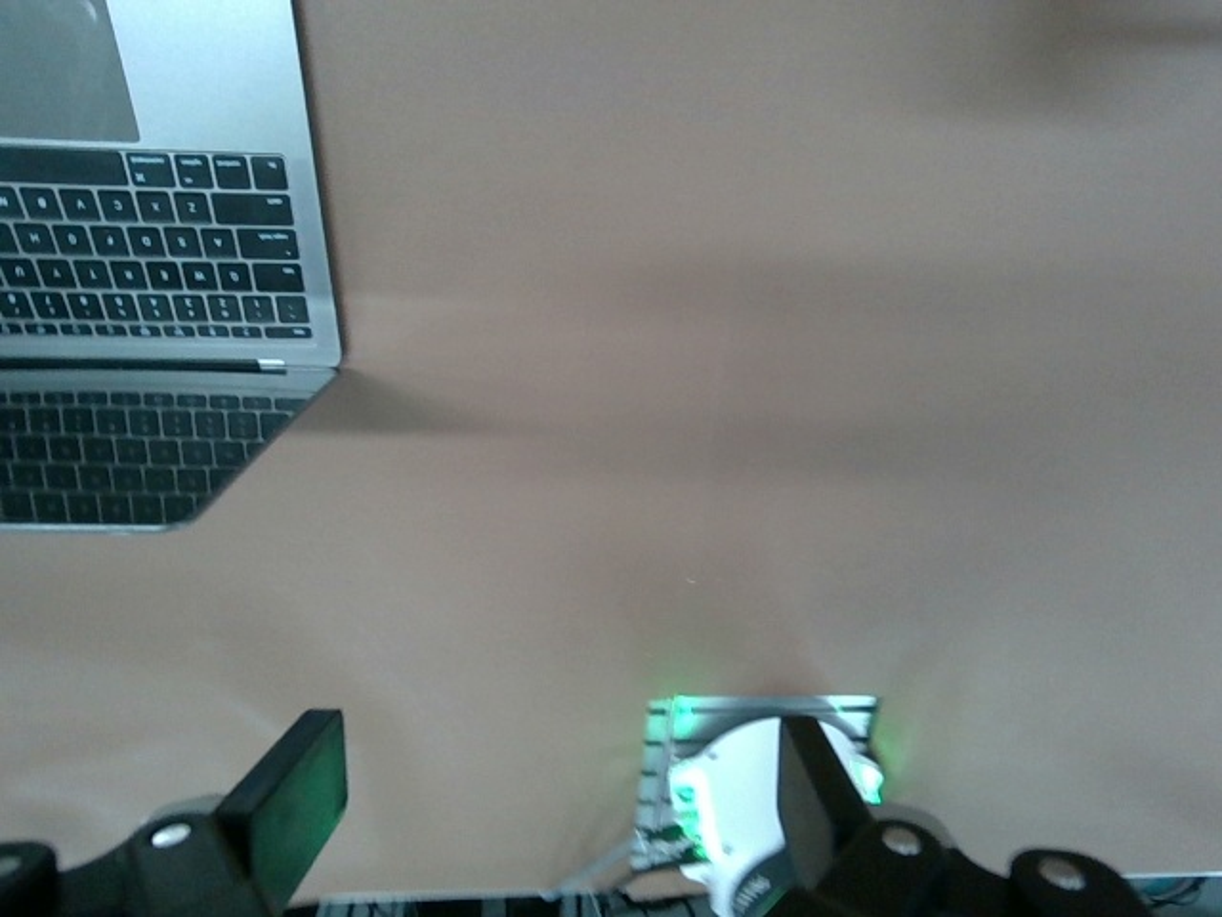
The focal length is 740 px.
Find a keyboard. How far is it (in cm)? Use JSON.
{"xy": [142, 243], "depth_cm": 40.1}
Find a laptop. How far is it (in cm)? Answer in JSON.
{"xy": [172, 323], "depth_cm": 42.5}
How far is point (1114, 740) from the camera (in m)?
0.677
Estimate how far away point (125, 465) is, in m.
0.307
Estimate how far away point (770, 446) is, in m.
0.500
